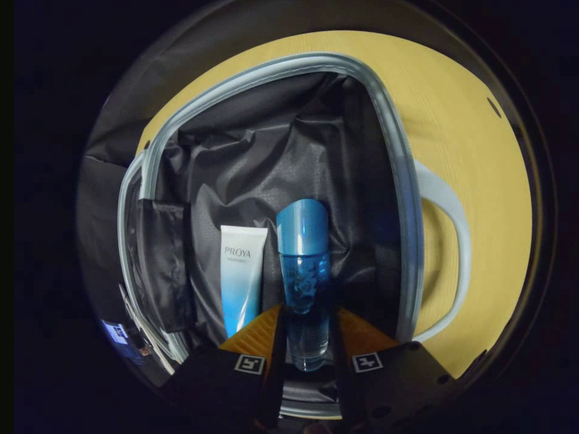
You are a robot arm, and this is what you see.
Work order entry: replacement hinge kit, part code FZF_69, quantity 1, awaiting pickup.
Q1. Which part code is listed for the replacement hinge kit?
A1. The part code listed for the hinge kit is FZF_69.

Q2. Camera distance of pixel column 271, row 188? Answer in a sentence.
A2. The camera is separated from pixel column 271, row 188 by 157 mm.

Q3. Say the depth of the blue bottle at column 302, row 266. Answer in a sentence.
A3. The depth of the blue bottle at column 302, row 266 is 115 mm.

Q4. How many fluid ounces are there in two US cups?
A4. 16 fluid ounces

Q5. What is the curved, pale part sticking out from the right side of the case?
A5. A carrying handle

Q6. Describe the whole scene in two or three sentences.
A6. A fisheye view looks down into an open case with a black fabric lining and a pale rim, resting on a yellowish wooden surface. Inside are a white and blue tube and a shiny blue container. The two jaws of a gripper reach in from the bottom of the picture, and the corners of the picture are dark.

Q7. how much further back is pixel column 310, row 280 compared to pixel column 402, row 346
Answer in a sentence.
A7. The distance from the camera to pixel column 310, row 280 minus the distance to pixel column 402, row 346 comes out to 52 mm.

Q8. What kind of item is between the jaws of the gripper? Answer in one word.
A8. Bottle

